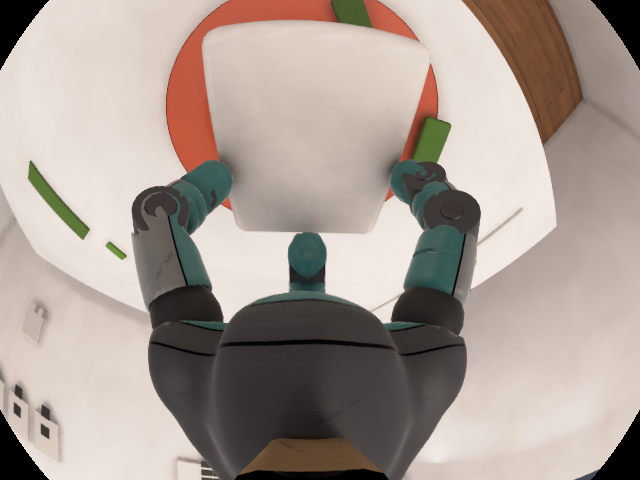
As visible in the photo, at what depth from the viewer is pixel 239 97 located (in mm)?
75

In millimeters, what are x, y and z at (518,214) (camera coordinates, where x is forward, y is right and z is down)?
(335, 434, -56)

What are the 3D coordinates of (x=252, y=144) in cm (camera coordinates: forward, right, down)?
(9.5, -3.2, -4.6)

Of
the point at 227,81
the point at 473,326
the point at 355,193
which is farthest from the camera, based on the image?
the point at 473,326

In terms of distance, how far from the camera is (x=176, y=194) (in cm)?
6.9

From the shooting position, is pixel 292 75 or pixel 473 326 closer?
pixel 292 75

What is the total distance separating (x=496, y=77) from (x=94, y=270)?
109.5cm

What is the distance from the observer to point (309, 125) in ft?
0.292

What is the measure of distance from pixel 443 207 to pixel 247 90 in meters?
0.091

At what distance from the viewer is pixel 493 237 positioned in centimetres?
39.0

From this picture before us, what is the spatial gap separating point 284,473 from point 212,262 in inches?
18.05

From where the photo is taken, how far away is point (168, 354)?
0.038 metres

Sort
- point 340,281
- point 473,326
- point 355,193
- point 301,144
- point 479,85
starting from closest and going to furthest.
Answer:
point 301,144 < point 355,193 < point 479,85 < point 340,281 < point 473,326

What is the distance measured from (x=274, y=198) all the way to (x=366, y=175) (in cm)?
5.4

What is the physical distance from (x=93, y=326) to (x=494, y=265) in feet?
5.165

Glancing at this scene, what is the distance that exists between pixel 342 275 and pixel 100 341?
1102 millimetres

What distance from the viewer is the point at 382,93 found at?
76 mm

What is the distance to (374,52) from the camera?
0.062 meters

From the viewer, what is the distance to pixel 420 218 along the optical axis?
8.3 cm

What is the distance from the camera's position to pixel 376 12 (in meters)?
0.114

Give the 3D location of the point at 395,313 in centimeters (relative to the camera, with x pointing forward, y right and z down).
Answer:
(6.3, 2.4, 2.3)

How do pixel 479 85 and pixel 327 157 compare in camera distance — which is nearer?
pixel 327 157

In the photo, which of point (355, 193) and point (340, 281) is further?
point (340, 281)
